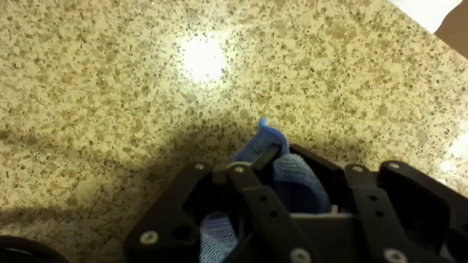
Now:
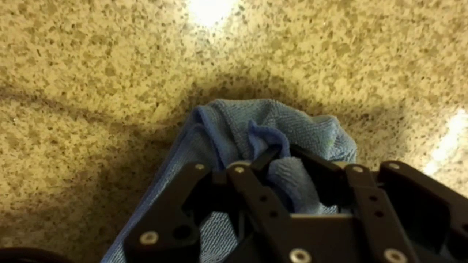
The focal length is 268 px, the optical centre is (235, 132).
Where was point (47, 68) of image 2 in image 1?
[11, 189]
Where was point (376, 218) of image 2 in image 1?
on the gripper
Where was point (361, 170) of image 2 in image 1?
on the gripper
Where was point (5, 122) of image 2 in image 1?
out of view
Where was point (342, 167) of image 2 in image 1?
on the gripper
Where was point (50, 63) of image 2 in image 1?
[15, 186]
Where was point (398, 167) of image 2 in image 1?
on the gripper
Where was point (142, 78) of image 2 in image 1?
[101, 213]
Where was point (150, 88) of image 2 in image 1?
[106, 223]
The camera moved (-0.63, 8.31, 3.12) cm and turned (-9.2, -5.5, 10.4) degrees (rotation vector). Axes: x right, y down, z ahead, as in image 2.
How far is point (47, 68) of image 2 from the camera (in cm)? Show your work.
Same point in image 1: (11, 189)
Lens distortion: small
With the camera's turn undone = (11, 189) rotated by (9.2, 5.5, -10.4) degrees = (66, 176)
Shift in y = 176 − 68 = 108 px
Pixels from centre = 176 − 132 = 44 px
Depth = (focal length × move down − pixels from centre × move ahead) ÷ shift = (268 × 8.31 − 44 × 3.12) ÷ 108 = (2227.08 − 137.28) ÷ 108 = 2089.8 ÷ 108 = 19.4 cm
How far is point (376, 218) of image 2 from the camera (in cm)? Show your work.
Same point in image 1: it moves with the camera, so can't triangulate
Depth by eye ≈ 8.5 cm
